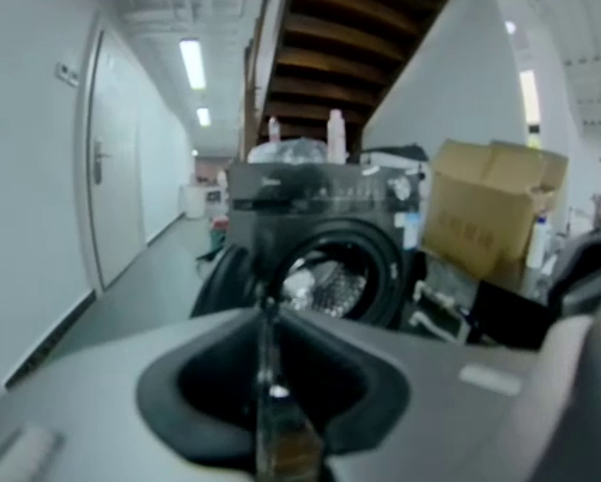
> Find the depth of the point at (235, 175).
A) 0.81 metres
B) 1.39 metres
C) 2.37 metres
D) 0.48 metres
D
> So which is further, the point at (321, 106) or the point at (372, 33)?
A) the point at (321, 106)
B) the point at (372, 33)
A
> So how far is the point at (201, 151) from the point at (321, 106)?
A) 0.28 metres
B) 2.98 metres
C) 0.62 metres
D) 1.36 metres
B
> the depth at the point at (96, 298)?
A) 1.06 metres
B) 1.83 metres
A
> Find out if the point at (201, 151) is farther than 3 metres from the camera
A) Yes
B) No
A
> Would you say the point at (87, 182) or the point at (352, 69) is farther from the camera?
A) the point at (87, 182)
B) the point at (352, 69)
B
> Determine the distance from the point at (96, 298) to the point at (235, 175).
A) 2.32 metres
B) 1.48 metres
B
